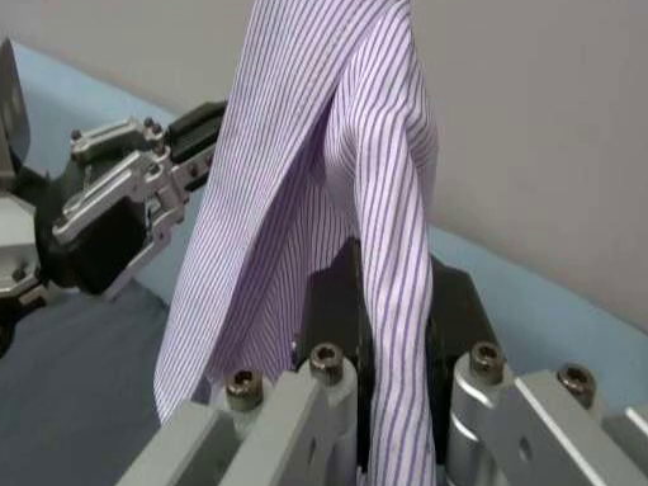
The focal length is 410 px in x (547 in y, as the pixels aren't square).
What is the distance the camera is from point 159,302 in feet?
3.785

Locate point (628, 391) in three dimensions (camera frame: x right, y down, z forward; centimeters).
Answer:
(45.3, 16.5, 58.3)

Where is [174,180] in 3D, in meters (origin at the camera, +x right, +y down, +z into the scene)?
(-0.096, -0.030, 0.270)

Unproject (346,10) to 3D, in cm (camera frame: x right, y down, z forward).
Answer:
(0.8, -6.0, 14.6)

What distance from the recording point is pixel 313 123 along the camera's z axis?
15.0 cm

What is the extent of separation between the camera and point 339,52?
0.479 ft

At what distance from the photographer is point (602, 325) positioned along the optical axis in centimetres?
64.0

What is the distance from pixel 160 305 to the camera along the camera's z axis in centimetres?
114.9

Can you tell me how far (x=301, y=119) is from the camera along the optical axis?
0.502 ft

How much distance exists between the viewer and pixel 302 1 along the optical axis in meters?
0.154

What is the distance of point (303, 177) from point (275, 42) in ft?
0.130

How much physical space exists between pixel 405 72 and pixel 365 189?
0.034 meters

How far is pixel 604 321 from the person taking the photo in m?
0.642

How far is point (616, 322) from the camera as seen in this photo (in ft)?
2.088
